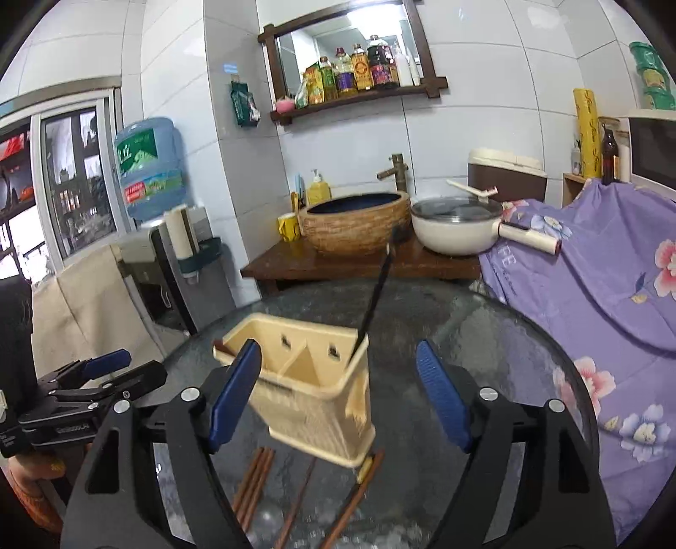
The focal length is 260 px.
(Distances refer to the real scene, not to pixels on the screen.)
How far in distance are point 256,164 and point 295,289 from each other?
622mm

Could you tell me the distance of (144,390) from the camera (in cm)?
11.8

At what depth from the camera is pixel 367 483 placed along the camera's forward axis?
212 millimetres

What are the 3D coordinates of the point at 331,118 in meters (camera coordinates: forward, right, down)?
(0.998, -0.030, -0.675)

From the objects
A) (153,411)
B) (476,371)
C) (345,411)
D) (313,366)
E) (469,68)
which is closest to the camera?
(153,411)

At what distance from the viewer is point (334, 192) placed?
114.8 cm

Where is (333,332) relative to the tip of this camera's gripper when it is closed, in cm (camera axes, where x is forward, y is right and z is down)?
(11.2, -0.6, 2.0)

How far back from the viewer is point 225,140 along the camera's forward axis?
2.644 feet

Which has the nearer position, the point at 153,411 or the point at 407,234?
the point at 153,411

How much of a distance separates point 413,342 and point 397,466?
0.741ft

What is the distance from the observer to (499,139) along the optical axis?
0.795 meters

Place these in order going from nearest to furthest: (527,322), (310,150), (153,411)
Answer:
1. (153,411)
2. (527,322)
3. (310,150)

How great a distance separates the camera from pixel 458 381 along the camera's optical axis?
0.273 ft

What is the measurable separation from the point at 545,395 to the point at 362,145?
106.3 cm

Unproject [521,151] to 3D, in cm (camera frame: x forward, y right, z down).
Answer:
(77.8, 75.2, -49.7)

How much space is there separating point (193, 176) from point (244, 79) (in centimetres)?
48.5

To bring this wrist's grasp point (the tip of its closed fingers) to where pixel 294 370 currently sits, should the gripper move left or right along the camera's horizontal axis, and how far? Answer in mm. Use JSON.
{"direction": "left", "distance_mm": 44}

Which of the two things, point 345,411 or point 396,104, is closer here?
point 345,411

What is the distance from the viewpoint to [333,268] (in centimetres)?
76.7

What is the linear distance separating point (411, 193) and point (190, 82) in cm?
103.8

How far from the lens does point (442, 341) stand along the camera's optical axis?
405 mm

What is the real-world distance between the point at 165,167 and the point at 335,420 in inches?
38.59

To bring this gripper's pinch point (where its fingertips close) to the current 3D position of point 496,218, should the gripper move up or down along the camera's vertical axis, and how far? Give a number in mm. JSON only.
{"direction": "up", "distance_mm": 178}

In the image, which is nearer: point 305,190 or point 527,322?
point 527,322

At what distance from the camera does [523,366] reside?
302mm

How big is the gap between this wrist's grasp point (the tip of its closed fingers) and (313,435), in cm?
16.7

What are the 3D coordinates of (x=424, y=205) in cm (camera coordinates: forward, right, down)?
(75.5, 26.7, -21.0)
